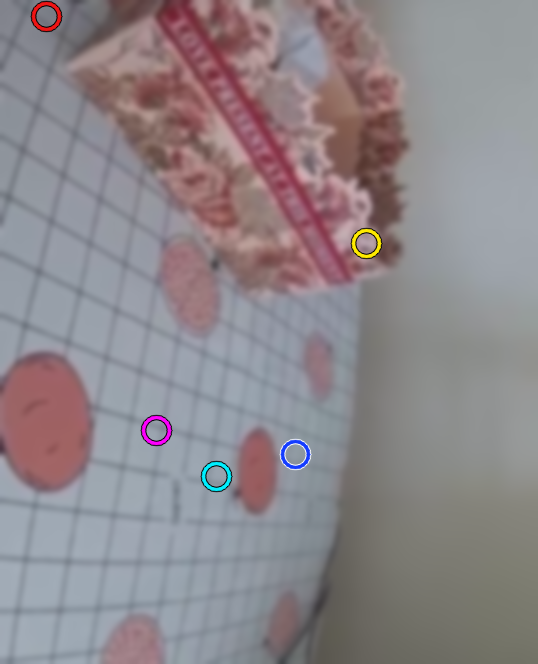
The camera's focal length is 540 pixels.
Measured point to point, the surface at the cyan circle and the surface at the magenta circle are 0.079 meters apart.
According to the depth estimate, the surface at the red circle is 0.265 meters from the camera.
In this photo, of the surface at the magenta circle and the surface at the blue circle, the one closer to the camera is the surface at the magenta circle.
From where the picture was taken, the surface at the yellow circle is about 0.357 meters away.
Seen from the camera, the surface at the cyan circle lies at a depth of 0.388 meters.
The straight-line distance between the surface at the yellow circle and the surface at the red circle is 0.250 meters.
